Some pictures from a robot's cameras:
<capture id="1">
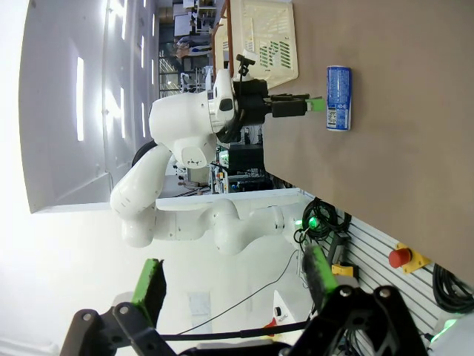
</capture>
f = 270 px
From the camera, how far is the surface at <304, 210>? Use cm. 100.6 centimetres
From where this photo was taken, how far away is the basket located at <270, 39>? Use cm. 69.4 centimetres
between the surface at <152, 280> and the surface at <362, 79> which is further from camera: the surface at <362, 79>
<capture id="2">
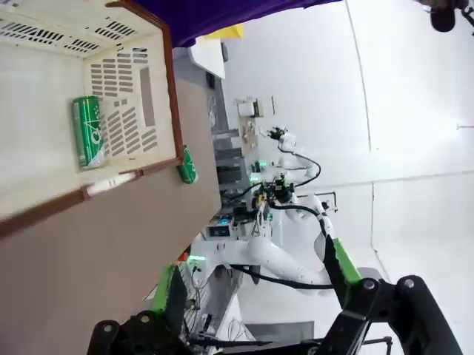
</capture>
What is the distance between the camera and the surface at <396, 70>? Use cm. 359.3 centimetres
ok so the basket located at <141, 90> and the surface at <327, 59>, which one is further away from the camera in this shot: the surface at <327, 59>
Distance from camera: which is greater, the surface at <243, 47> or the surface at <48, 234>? the surface at <243, 47>
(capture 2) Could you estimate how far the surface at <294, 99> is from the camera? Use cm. 419.3 centimetres
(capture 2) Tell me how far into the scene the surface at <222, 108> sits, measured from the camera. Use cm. 438.1 centimetres
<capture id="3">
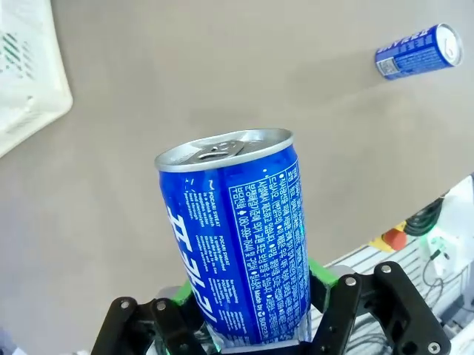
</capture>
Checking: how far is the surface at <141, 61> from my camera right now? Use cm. 29.4 centimetres
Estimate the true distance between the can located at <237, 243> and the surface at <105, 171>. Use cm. 28.2 centimetres
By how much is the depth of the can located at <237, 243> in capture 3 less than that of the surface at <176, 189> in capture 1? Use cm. 567.3 centimetres
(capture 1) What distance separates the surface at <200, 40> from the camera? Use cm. 590.3 centimetres
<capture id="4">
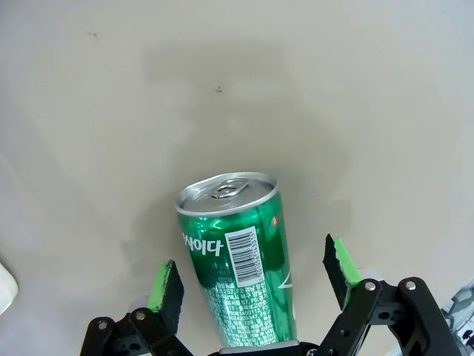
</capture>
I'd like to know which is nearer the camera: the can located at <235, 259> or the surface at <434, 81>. the can located at <235, 259>
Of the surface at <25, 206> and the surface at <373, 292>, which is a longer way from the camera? the surface at <25, 206>
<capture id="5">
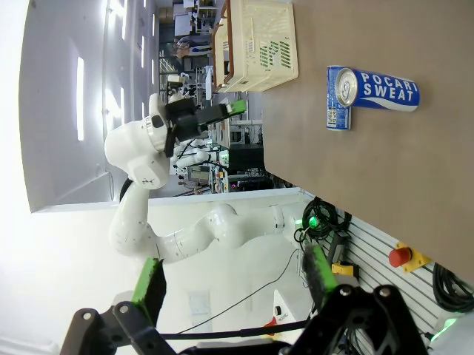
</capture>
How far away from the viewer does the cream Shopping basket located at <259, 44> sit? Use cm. 69.0 centimetres
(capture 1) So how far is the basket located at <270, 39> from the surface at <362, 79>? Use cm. 35.7 centimetres
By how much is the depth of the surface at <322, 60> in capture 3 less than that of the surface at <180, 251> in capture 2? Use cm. 53.8 centimetres
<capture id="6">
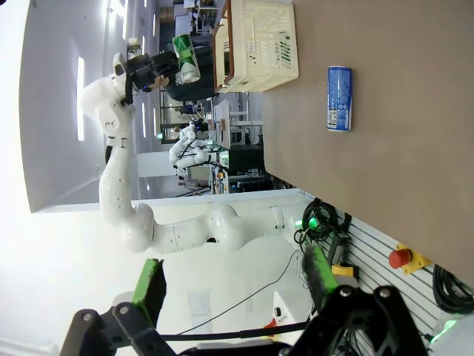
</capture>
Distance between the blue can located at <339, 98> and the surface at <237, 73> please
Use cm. 31.8 centimetres
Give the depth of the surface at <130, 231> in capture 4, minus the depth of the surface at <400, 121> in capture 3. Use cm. -18.8 centimetres
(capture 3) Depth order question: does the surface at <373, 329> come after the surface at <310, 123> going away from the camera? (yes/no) yes
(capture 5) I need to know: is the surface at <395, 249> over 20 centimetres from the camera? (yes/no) yes
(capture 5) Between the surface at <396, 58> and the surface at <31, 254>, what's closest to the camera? the surface at <396, 58>
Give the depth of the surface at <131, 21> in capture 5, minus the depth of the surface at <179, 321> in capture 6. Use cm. 263.2 centimetres
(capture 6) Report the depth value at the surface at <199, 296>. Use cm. 211.9 centimetres
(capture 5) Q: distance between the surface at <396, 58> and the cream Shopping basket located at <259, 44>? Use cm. 43.7 centimetres
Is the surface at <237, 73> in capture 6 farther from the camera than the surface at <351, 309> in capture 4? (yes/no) yes
